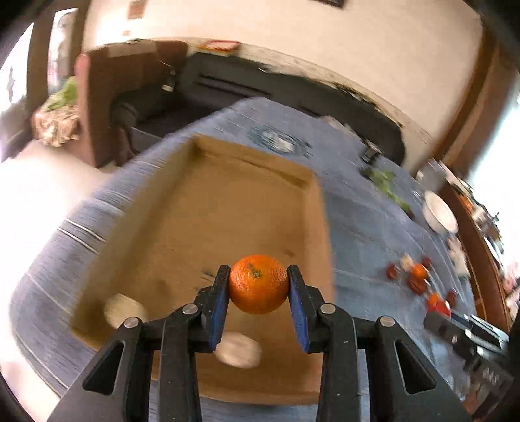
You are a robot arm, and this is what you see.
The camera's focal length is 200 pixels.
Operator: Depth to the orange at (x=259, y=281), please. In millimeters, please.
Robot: 101
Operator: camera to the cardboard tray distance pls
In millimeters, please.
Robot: 246
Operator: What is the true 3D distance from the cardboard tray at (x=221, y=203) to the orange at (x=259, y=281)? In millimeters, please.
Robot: 161
